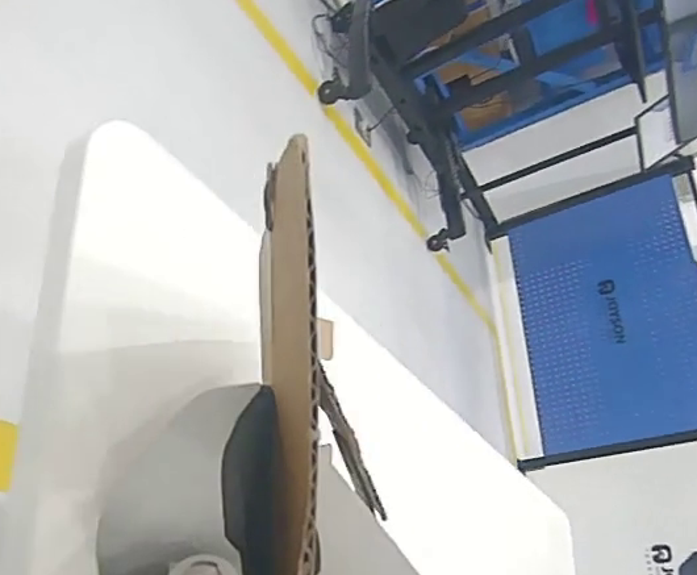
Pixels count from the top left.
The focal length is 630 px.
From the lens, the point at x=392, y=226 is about 103.7 inches away.
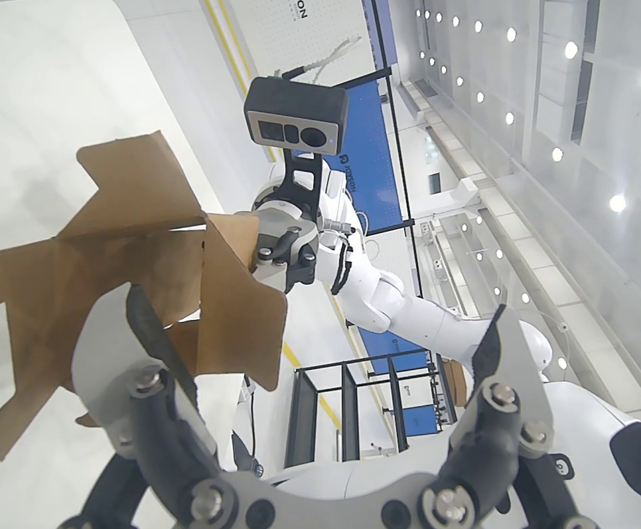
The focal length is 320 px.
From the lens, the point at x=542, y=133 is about 189.8 inches away.
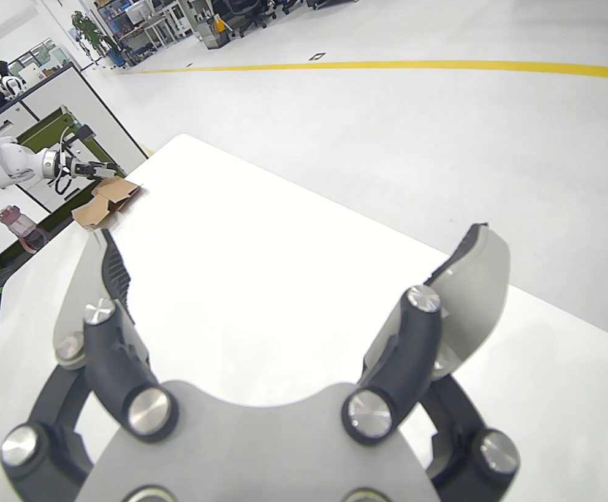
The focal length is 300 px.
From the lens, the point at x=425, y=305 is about 3.2 inches away.
